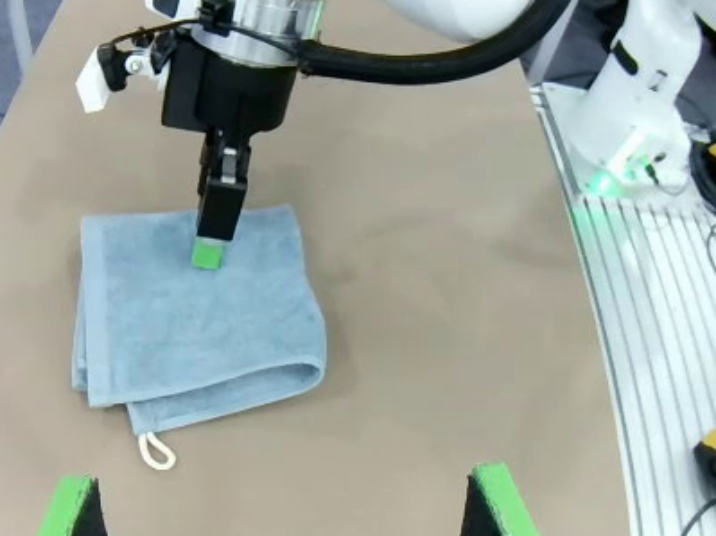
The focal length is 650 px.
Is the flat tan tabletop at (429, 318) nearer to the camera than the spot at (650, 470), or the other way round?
The flat tan tabletop at (429, 318) is in front.
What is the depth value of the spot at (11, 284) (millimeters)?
The depth is 500mm.
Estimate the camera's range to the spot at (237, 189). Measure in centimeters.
Approximately 44.6cm.
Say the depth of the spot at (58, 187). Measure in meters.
It's roughly 0.568m from the lens.
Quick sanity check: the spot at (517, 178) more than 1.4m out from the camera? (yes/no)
no
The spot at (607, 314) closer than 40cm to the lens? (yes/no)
no
